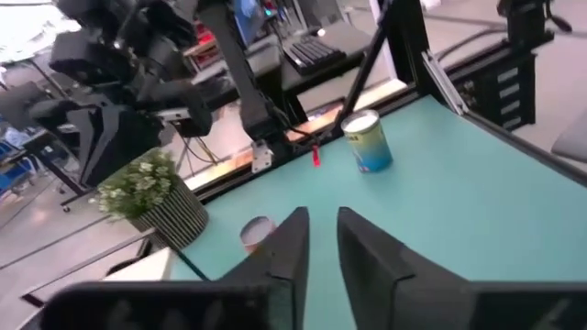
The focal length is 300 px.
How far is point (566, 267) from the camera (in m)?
0.304
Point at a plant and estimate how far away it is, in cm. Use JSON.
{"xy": [135, 189], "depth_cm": 54.7}
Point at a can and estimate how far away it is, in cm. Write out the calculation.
Location: (361, 127)
Edge pixels: (357, 112), (376, 170)
Apparent size = sqrt((376 - 357)^2 + (170 - 112)^2) = 61 px
True size ≈ 11.3 cm
Depth = focal length * true size / apparent size = 300 * 11.3 / 61 = 55.6 cm
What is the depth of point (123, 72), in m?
0.288
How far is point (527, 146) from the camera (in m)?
0.447
